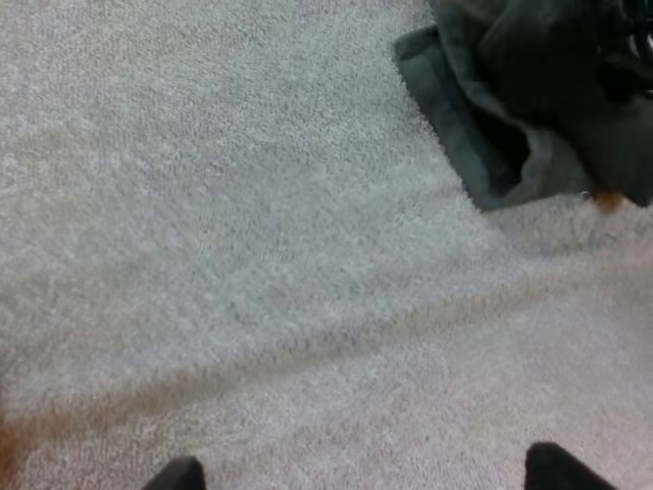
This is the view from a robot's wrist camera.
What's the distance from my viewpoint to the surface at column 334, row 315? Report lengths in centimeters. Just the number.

33.6

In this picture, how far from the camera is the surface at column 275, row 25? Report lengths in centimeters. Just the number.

37.6

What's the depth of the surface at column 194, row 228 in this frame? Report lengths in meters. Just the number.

0.317

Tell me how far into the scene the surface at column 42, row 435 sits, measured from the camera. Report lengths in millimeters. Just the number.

267

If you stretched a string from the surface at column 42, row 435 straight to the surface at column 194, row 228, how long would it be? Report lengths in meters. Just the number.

0.116

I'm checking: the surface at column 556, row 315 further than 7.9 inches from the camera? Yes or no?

yes

